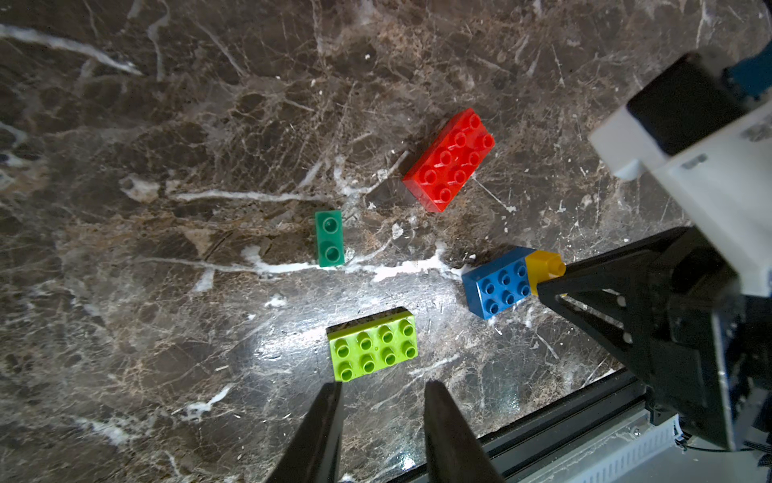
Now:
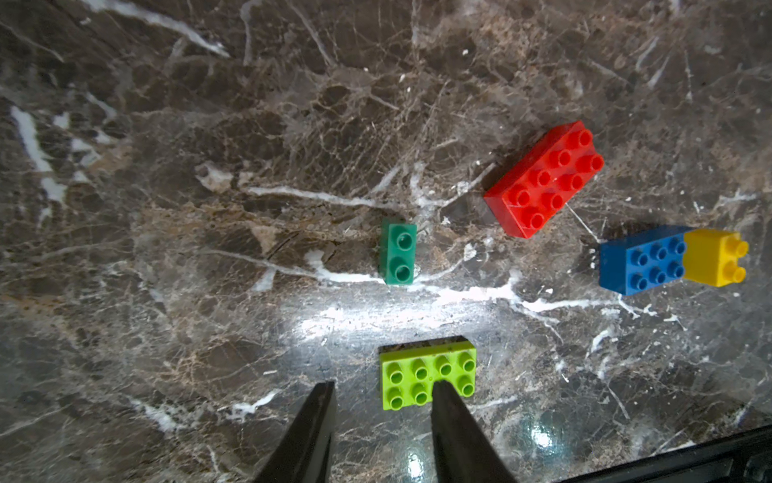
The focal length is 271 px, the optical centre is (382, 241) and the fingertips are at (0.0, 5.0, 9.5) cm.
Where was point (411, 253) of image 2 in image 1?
[338, 235]
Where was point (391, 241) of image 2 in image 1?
[319, 227]
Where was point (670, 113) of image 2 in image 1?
[549, 96]
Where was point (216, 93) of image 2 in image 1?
[132, 109]
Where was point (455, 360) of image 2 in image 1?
[396, 328]
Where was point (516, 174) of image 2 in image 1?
[425, 158]
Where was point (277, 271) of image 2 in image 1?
[216, 270]
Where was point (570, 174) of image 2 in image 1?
[467, 152]
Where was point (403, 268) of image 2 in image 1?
[332, 249]
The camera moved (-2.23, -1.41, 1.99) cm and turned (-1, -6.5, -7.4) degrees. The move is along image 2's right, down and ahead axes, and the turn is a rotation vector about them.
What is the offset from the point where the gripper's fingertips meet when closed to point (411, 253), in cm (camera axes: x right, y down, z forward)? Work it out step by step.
In image 1: (338, 235)
Lens distortion: small
Without the rotation = (338, 235) rotated by (1, 6.5, 7.4) degrees = (370, 227)
Disparity in x = 370 − 411 = -41 px
Pixels from centre = 370 − 382 = -12 px
Depth = (focal length × move right − pixels from centre × move ahead) / disparity = (271 × (-2.23) − (-12) × 1.99) / (-41) = (-604.33 − (-23.88)) / (-41) = -580.45 / (-41) = 14.2 cm
Right of the camera = (x − centre x) × depth / focal length = (411 − 382) × 14.2 / 271 = 1.5 cm
Down from the camera = (y − centre y) × depth / focal length = (253 − 241) × 14.2 / 271 = 0.6 cm
Offset = (right, down, depth) − fingertips = (1.5, 0.6, 14.2) − (0.0, 5.0, 9.5) = (1.5, -4.4, 4.7) cm
Between the fingers? no
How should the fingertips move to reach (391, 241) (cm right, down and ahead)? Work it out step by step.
In image 1: (319, 227)
Lens distortion: small
Without the rotation = (319, 227) rotated by (1, 6.5, 7.4) degrees = (353, 217)
Disparity in x = 353 − 391 = -38 px
Pixels from centre = 353 − 382 = -29 px
Depth = (focal length × move right − pixels from centre × move ahead) / disparity = (271 × (-2.23) − (-29) × 1.99) / (-38) = (-604.33 − (-57.71)) / (-38) = -546.62 / (-38) = 14.4 cm
Right of the camera = (x − centre x) × depth / focal length = (391 − 382) × 14.4 / 271 = 0.5 cm
Down from the camera = (y − centre y) × depth / focal length = (241 − 241) × 14.4 / 271 = 0.0 cm
Offset = (right, down, depth) − fingertips = (0.5, 0.0, 14.4) − (0.0, 5.0, 9.5) = (0.5, -5.0, 4.9) cm
Between the fingers? no
